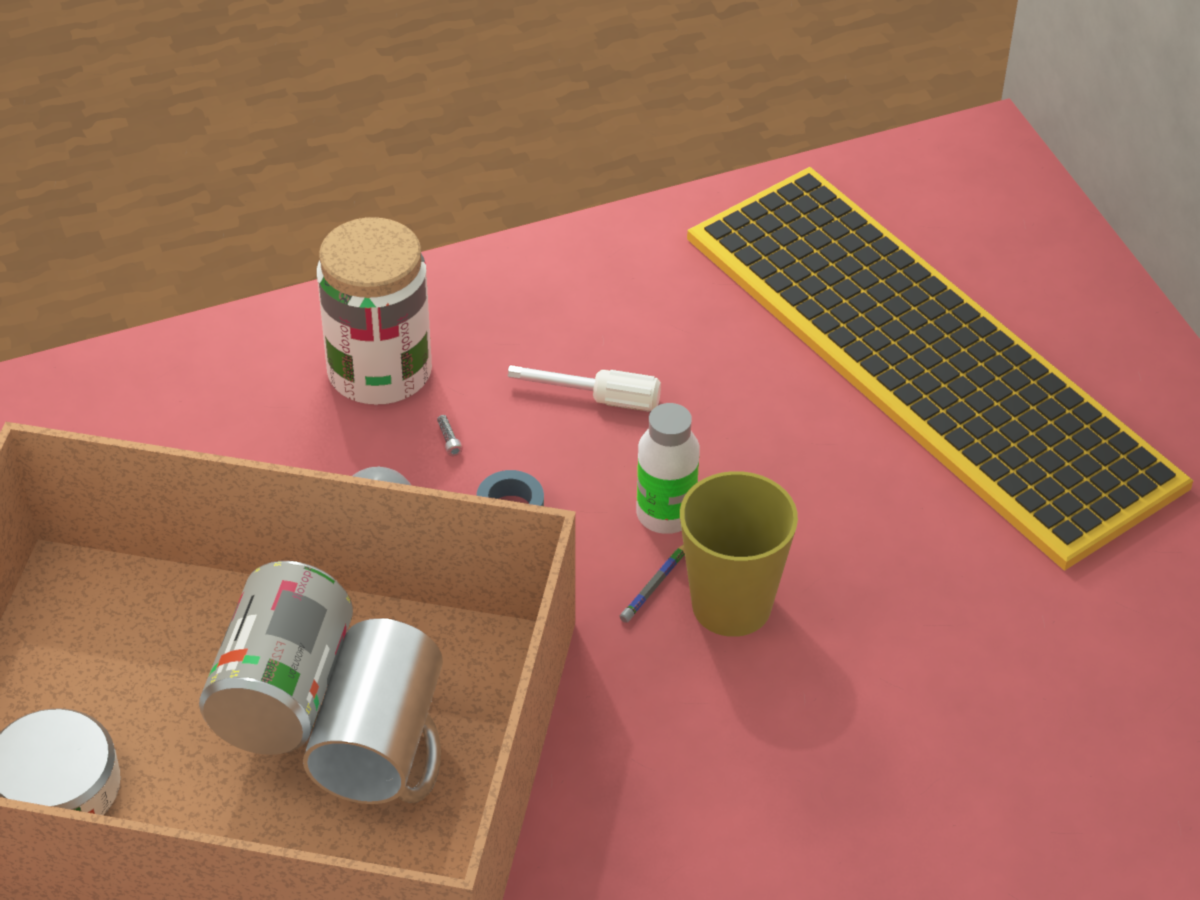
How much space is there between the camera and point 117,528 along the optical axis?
1750 millimetres

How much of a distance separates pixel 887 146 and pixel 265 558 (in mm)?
675

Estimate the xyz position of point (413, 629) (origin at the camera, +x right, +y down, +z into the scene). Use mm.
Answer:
(-122, 117, 1613)

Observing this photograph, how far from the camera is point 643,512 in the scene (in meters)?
1.787

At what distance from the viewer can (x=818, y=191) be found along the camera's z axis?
79.46 inches

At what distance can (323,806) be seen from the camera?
5.335ft

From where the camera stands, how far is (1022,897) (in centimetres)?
158.8

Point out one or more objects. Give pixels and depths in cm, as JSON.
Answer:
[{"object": "jar", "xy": [374, 310], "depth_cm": 179.4}, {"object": "mug", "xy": [377, 716], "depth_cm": 156.3}]

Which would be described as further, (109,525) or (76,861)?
(109,525)

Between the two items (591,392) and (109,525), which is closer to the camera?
(109,525)

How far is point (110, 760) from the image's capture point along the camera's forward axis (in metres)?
1.609

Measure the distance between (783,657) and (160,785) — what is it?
0.434 meters

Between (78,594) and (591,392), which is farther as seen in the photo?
(591,392)

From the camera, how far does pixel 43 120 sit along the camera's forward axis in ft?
10.747

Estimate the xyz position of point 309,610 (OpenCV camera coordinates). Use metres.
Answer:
(-0.188, 0.104, 1.601)

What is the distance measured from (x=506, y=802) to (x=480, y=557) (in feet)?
0.712

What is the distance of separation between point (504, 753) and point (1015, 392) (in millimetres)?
566

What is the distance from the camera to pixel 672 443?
1.730 metres
